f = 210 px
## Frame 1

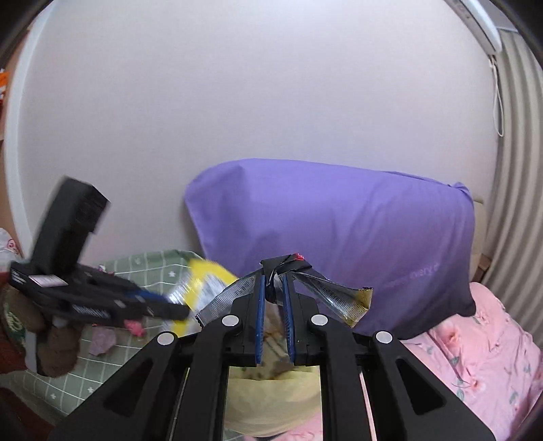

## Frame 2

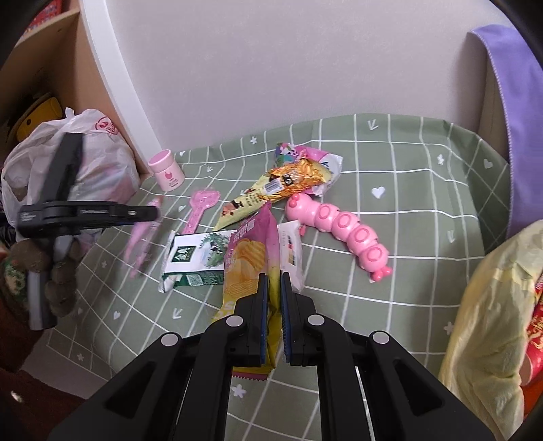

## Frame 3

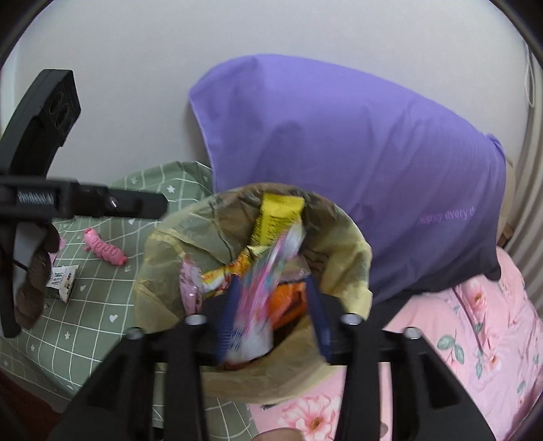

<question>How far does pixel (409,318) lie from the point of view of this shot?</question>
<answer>39.4 centimetres</answer>
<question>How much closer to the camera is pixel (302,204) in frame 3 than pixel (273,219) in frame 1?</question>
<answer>16.6 centimetres</answer>
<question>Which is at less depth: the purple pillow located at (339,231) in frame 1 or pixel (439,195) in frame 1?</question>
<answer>the purple pillow located at (339,231) in frame 1</answer>
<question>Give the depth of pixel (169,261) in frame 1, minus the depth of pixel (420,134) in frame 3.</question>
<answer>16.3 centimetres</answer>
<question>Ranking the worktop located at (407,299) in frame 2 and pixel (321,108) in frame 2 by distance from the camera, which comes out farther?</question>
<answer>pixel (321,108) in frame 2</answer>
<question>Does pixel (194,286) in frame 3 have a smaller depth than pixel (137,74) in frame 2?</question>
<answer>yes</answer>
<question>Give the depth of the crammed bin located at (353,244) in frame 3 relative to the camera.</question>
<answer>16.4 centimetres</answer>
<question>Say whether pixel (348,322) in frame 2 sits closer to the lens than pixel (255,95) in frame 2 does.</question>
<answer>yes</answer>
